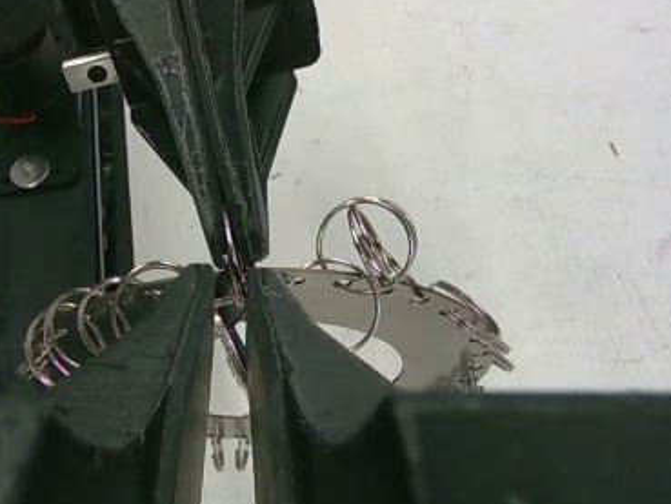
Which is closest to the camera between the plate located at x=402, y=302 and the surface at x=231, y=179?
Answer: surface at x=231, y=179
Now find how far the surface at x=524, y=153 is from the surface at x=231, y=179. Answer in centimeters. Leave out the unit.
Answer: 40.7
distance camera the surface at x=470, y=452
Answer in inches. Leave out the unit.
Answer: 1.3
